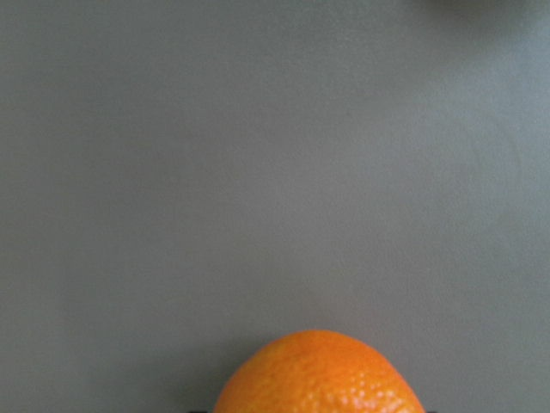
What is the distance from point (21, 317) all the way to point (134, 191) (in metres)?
0.068

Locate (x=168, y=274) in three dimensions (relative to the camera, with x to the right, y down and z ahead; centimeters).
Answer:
(-4.3, 2.8, 16.1)

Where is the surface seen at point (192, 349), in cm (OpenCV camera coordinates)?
(-3.3, 5.8, 15.9)

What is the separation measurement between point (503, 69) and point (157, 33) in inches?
5.70

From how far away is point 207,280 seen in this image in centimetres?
16.0

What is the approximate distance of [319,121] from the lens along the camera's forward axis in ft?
0.538

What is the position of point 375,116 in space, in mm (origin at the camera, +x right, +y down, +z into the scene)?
(41, -36, 164)

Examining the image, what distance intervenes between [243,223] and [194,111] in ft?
0.166

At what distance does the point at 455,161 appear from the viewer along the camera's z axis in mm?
162

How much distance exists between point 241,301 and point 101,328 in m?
0.057

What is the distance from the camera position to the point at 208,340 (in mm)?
159

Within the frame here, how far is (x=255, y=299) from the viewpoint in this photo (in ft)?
0.524

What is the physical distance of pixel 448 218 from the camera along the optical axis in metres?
0.161

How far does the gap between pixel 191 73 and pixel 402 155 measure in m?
0.094

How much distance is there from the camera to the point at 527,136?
163 millimetres

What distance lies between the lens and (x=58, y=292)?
16.1 centimetres

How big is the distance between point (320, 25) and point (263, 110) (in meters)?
0.043

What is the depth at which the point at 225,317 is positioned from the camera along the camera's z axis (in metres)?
0.159
